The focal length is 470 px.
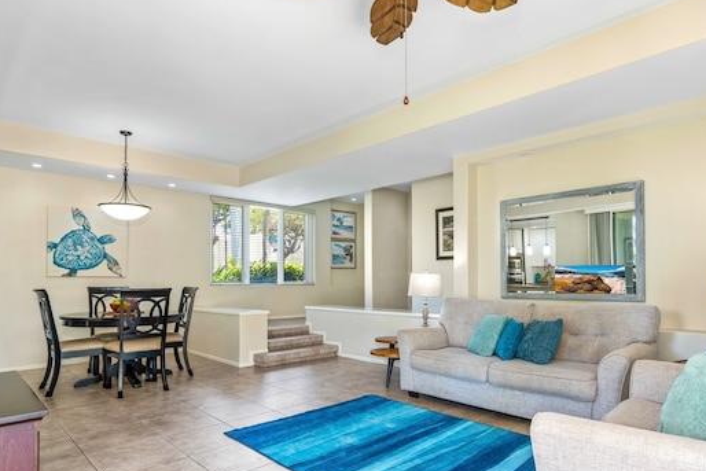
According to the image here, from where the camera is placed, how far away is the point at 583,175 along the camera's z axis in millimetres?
4250

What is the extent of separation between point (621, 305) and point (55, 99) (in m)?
4.97

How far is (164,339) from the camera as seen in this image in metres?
4.69

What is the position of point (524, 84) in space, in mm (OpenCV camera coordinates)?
(1214, -1074, 3333)

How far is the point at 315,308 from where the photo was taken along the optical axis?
6935mm

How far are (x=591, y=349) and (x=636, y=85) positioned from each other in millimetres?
1949

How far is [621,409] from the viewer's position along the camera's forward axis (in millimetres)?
2353

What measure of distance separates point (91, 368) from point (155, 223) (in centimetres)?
217

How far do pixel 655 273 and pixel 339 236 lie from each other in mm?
5849

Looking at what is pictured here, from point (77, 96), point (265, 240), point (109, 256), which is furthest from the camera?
point (265, 240)

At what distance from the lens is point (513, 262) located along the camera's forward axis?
15.4 feet

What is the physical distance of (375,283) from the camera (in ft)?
25.1

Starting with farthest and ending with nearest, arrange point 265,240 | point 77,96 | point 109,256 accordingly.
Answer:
1. point 265,240
2. point 109,256
3. point 77,96

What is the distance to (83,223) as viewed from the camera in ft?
19.4

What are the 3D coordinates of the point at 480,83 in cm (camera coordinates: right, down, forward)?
(98, -117, 361)

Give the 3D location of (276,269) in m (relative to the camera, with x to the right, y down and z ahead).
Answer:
(-1.31, 0.59, 8.05)

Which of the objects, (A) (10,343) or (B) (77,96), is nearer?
(B) (77,96)

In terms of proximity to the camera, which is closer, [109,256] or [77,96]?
[77,96]

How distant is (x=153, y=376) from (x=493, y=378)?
353cm

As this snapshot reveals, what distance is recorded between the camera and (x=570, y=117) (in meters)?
3.77

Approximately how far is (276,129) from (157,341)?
2519mm

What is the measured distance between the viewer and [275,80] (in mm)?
3681
